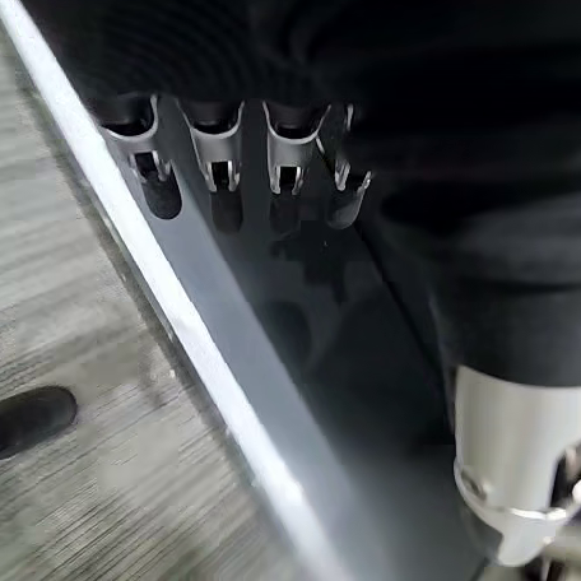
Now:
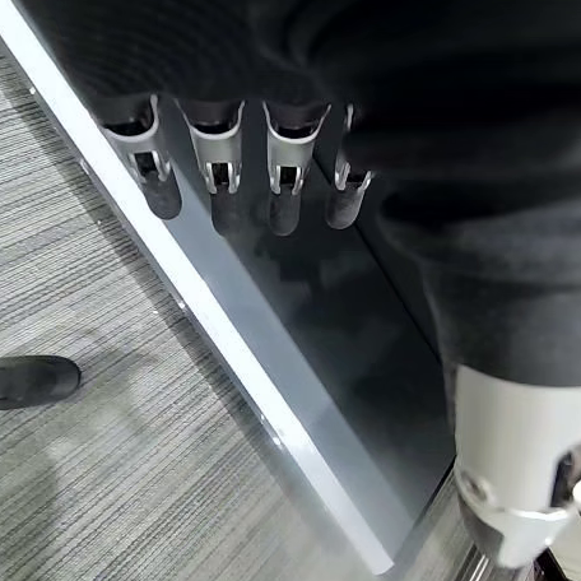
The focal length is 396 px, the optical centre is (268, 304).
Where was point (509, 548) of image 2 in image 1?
on the gripper
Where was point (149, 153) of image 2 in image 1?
on the gripper
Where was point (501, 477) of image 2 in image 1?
on the gripper
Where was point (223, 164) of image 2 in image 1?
on the gripper
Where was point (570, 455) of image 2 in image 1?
on the gripper
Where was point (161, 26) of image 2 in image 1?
on the gripper
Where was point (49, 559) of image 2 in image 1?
out of view
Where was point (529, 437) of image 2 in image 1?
on the gripper
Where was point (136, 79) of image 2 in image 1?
on the gripper
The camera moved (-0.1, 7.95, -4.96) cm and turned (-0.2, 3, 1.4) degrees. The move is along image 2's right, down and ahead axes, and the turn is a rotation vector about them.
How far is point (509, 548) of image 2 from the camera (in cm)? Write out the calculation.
In image 1: it moves with the camera, so can't triangulate
Estimated depth: about 8.1 cm
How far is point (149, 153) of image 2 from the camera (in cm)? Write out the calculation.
In image 1: it moves with the camera, so can't triangulate
Estimated depth: about 13.8 cm
